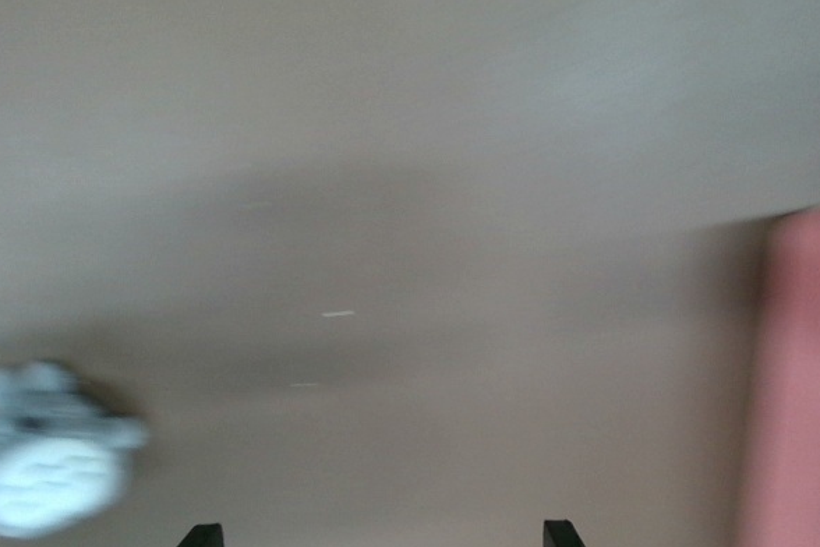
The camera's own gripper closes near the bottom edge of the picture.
Would a move to the left bring the gripper in line with the grey plush toy?
(1) Yes
(2) No
(1) Yes

25cm forward along the gripper axis — would that still leave it short of the grey plush toy?
(1) Yes
(2) No
(2) No

